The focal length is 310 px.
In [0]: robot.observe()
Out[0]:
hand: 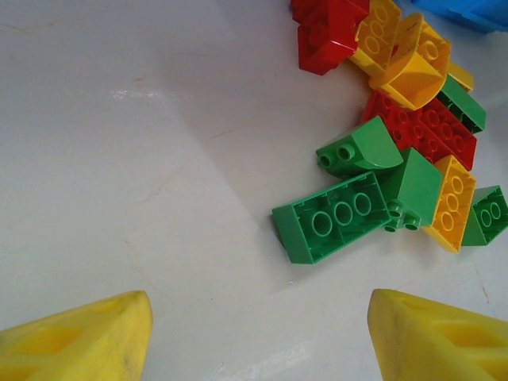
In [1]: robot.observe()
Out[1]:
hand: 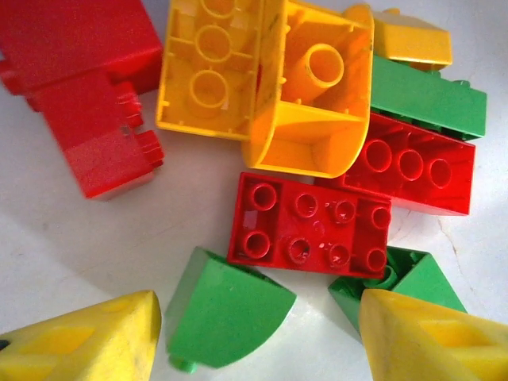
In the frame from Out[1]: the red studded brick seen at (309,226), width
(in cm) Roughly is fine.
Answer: 3 cm.
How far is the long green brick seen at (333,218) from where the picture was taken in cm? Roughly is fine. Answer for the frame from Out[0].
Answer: 16 cm.
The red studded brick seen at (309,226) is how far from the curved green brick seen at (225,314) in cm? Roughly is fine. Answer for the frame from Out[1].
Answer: 4 cm.
